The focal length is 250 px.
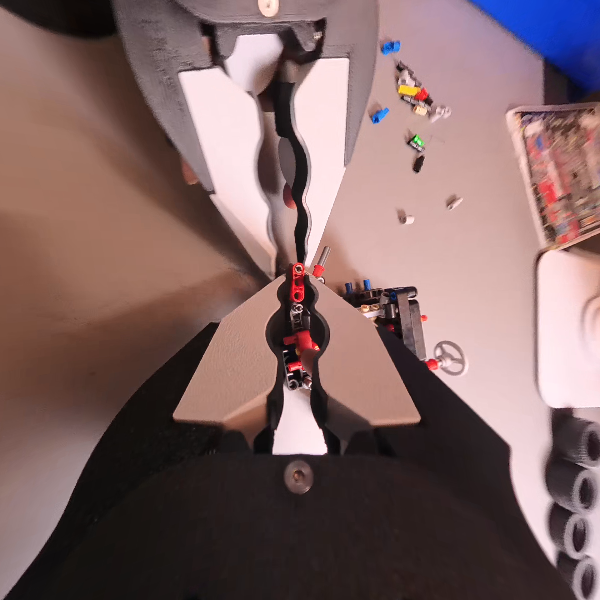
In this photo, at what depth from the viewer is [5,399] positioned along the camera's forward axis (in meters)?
0.126

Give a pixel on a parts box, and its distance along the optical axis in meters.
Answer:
(558, 175), 0.297 meters

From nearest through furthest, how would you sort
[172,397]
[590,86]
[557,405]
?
[172,397]
[557,405]
[590,86]

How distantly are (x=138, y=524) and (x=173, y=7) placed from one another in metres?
0.133

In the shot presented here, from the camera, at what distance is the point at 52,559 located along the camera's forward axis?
0.042 meters

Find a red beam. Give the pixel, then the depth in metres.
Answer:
[298,282], 0.141 metres

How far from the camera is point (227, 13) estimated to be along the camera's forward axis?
0.079 m

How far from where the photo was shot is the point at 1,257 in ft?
0.424

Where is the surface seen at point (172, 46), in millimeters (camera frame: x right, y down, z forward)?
(-41, -83, 82)

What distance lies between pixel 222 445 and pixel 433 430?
2.00 inches

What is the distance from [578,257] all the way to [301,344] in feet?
1.180

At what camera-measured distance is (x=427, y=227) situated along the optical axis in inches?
8.89

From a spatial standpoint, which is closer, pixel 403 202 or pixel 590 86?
pixel 403 202

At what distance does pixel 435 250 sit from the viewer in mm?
227

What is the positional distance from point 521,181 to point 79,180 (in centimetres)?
39.4

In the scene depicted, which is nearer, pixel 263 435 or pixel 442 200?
pixel 263 435

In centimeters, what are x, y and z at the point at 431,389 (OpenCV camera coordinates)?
(3.7, 2.5, 7.1)

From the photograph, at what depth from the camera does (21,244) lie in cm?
13.2

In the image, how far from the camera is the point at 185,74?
0.086m
